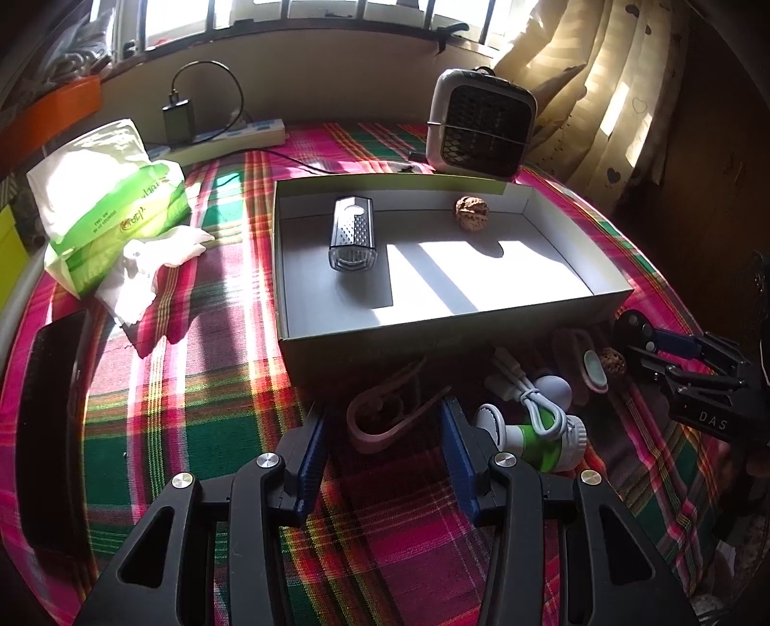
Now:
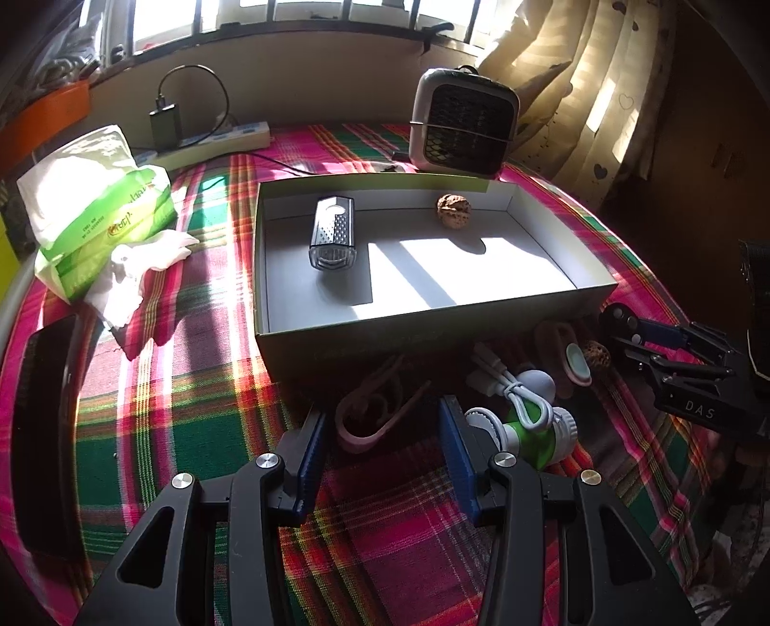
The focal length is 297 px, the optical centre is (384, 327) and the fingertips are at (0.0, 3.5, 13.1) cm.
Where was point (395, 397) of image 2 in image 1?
[413, 399]
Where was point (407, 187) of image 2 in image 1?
[425, 188]
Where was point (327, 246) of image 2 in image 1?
[347, 247]
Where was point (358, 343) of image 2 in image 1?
[381, 347]
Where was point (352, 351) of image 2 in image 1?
[375, 355]
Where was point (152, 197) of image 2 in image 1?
[166, 192]
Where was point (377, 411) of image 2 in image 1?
[392, 412]
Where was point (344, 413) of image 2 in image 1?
[357, 413]
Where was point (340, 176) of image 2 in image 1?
[358, 176]
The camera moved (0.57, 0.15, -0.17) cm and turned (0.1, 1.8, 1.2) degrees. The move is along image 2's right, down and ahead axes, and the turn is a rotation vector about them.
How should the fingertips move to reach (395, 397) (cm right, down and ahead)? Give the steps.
Match in image 1: (413, 399)
Lens distortion: too large to triangulate
Depth by eye: about 12.9 cm
Right of the camera = (x - centre x) * depth / focal length = (395 - 384) * 12.9 / 297 = 0.5 cm
Down from the camera = (y - centre y) * depth / focal length = (397 - 327) * 12.9 / 297 = 3.0 cm
From the fingertips = (right, down, depth) - fingertips = (0.5, 3.0, 12.9) - (0.0, 3.5, 13.1) = (0.5, -0.5, -0.2) cm
Between the fingers? yes
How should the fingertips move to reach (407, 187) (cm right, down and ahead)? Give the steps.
Match in image 1: (425, 188)
Lens distortion: small
Without the rotation = (425, 188) rotated by (-0.1, -1.8, -1.2) degrees = (413, 188)
Disparity in x = 413 - 407 = 6 px, too small to triangulate
Depth by eye: about 22.7 cm
Right of the camera: about 1.9 cm
Down from the camera: about -11.7 cm
From the fingertips = (right, down, depth) - fingertips = (1.9, -11.7, 22.7) - (0.0, 3.5, 13.1) = (1.9, -15.2, 9.6) cm
Between the fingers? no
